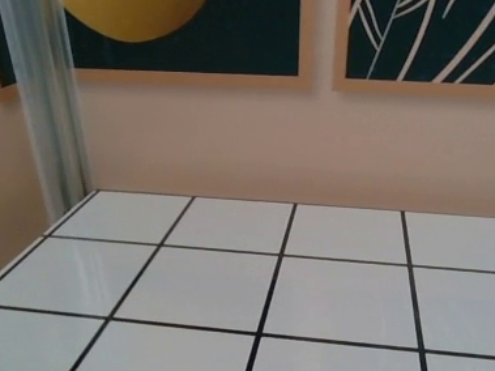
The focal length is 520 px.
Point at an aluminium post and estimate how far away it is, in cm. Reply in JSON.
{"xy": [50, 76], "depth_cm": 46.2}
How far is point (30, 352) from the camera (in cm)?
31.1
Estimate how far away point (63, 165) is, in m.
0.498
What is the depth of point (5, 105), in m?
0.437
